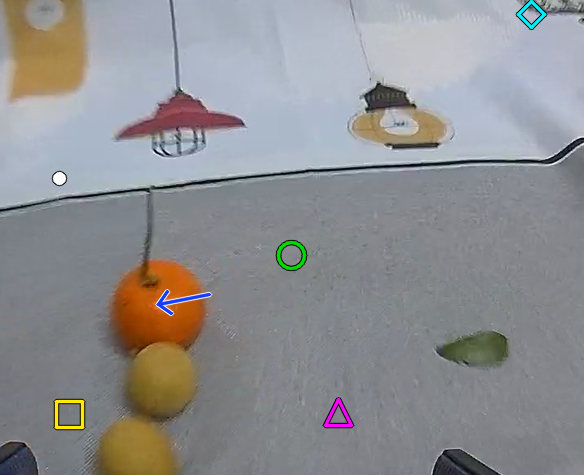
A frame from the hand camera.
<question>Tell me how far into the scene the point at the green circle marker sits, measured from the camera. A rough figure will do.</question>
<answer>29 centimeters</answer>
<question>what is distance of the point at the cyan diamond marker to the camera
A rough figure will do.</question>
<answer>46 centimeters</answer>
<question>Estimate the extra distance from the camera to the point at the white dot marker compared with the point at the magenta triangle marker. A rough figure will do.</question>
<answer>12 centimeters</answer>
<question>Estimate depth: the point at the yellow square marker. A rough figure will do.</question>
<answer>22 centimeters</answer>
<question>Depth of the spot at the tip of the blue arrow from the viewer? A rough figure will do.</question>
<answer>23 centimeters</answer>
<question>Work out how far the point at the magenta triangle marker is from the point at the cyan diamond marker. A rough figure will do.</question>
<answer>39 centimeters</answer>
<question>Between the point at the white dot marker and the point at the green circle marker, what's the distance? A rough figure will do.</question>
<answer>15 centimeters</answer>
